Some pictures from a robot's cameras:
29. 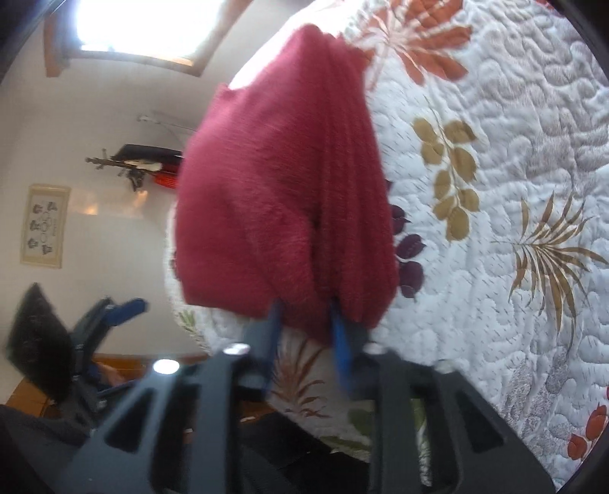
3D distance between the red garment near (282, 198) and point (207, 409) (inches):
4
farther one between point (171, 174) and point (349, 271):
point (171, 174)
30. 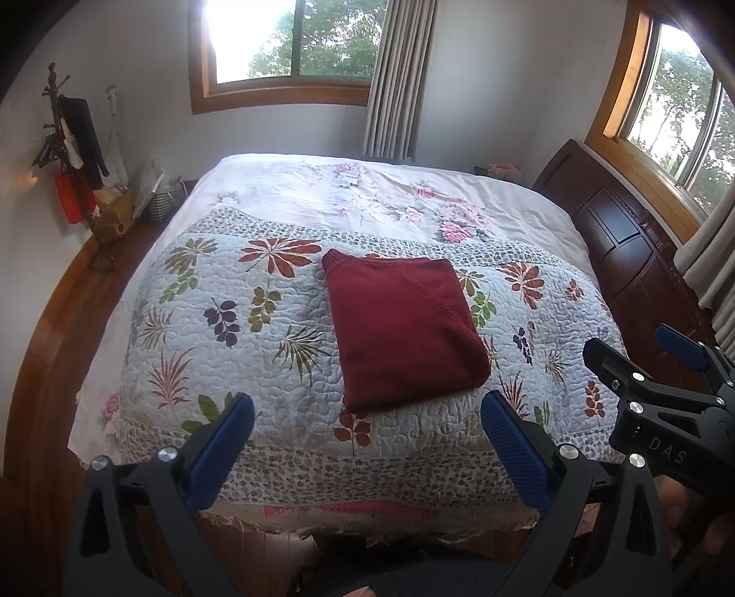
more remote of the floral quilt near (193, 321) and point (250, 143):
point (250, 143)
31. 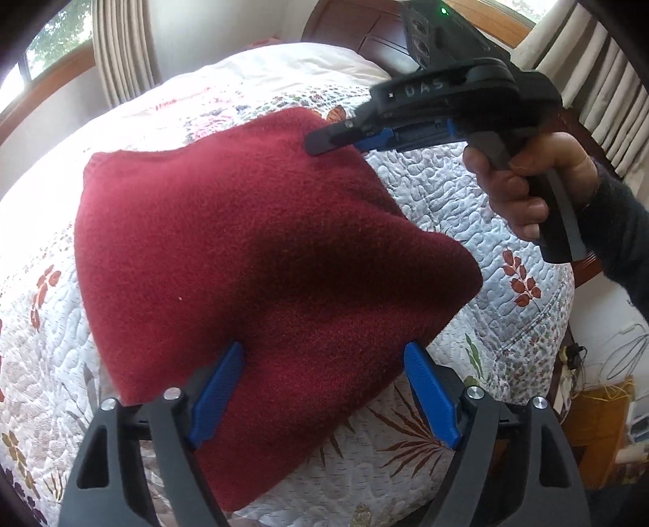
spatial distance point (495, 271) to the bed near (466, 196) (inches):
5
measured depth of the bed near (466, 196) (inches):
14
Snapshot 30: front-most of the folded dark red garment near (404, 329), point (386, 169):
folded dark red garment near (404, 329)
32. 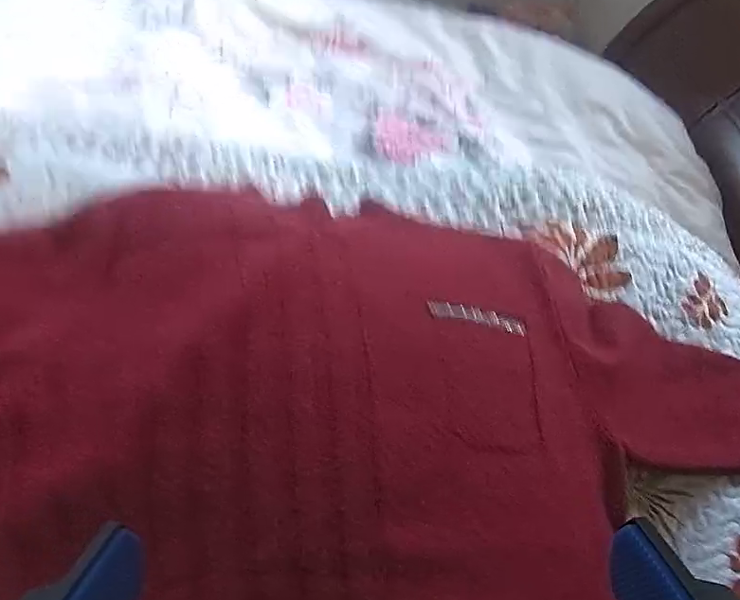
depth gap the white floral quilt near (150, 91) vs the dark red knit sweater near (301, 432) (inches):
20
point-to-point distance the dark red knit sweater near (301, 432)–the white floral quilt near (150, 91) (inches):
29
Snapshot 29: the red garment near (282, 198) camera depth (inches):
5
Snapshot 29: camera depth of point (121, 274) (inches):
75
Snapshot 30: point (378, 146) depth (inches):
69
